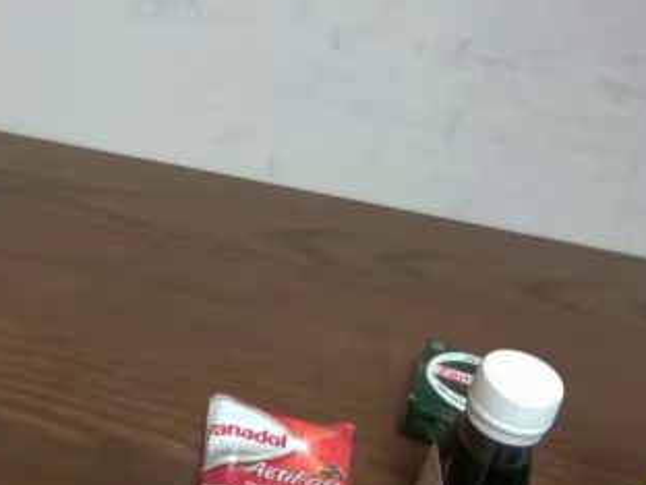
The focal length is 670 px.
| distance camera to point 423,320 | 46.9 cm |
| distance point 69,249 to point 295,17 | 26.1 cm |
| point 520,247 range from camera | 60.6 cm |
